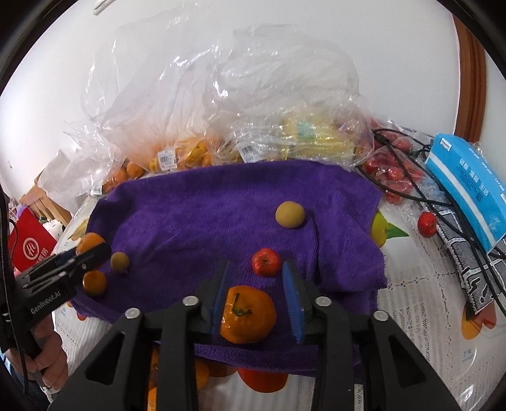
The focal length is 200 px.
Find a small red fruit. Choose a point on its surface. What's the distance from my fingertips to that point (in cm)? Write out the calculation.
Where the fingertips would meet: at (258, 268), depth ~ 12.9 cm
Small red fruit: at (266, 261), depth ~ 15.2 cm
Ahead = object depth - fingertip depth = 15.2 - 12.9 = 2.3 cm
Right of the fingertips ~ 0.6 cm
Down from the fingertips ~ 0.1 cm
Total distance = sqrt(ahead**2 + right**2 + down**2) = sqrt(2.3**2 + 0.6**2 + 0.1**2) = 2.4 cm
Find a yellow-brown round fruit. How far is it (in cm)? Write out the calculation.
Position in the image: (290, 214)
Edges: (275, 214), (304, 214)
Size in the image = 304 - 275 = 29 px
Actual size ~ 2.8 cm
Depth = focal length * actual size / size in the image = 200 * 2.8 / 29 = 19.3 cm
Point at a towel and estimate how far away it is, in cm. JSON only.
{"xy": [178, 223], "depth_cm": 23.2}
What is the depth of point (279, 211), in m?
0.190
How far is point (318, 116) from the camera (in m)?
0.178
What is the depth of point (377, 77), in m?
0.252
